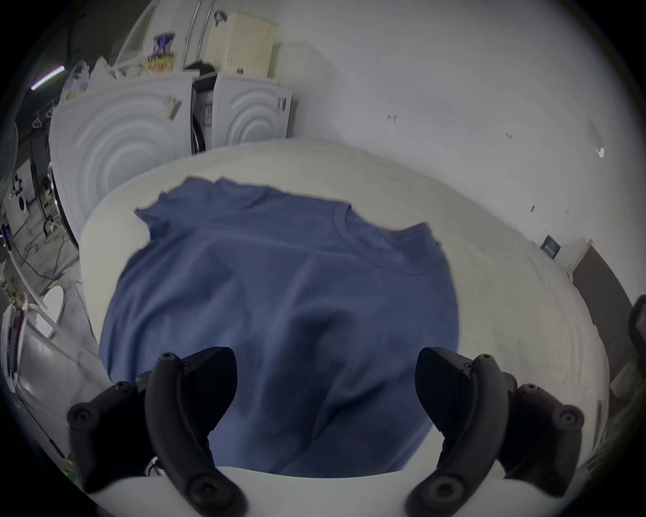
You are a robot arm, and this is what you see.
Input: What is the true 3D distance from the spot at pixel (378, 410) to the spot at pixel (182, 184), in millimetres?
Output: 446 millimetres.
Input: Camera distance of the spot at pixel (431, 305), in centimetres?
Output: 17.8 centimetres.
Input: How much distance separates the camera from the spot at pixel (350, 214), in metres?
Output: 0.294 metres.
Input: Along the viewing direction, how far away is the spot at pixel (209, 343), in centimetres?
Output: 11.6 centimetres.
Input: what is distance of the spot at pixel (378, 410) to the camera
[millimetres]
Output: 102 millimetres.
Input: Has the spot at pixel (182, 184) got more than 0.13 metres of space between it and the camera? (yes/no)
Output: Yes.
